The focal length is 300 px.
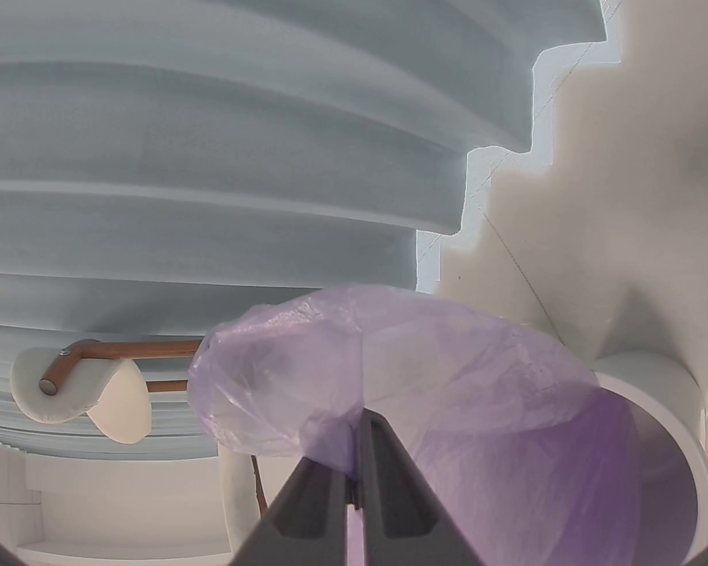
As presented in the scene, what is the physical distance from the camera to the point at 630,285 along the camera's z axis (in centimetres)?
30.1

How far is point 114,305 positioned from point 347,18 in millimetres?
637

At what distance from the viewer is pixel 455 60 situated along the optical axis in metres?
0.307

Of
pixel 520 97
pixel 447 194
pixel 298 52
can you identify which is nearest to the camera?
pixel 298 52

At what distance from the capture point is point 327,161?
0.397 meters

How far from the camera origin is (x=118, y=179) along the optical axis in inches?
11.49

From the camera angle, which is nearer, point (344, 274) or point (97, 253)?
point (97, 253)

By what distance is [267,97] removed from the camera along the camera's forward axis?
1.094ft

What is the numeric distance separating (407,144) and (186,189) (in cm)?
33.2

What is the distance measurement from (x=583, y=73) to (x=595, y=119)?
0.081 meters

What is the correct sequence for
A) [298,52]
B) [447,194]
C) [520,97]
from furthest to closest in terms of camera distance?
[447,194]
[520,97]
[298,52]

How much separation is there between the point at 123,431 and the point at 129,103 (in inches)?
28.29

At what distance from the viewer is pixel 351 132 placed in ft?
1.303

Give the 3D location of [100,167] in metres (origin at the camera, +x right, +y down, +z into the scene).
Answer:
(-0.309, -0.136, 0.279)

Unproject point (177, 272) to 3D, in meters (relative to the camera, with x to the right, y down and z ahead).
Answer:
(-0.294, -0.016, 0.454)

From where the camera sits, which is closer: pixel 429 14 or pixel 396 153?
pixel 429 14

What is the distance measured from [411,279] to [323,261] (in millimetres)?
219

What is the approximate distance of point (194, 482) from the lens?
255.4 centimetres

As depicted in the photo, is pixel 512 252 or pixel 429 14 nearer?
pixel 429 14

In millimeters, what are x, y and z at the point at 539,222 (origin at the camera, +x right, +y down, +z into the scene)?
(295, -94, 420)

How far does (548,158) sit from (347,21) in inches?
13.99

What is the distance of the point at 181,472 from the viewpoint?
2.555 metres

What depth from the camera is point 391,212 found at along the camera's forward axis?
46.6 cm
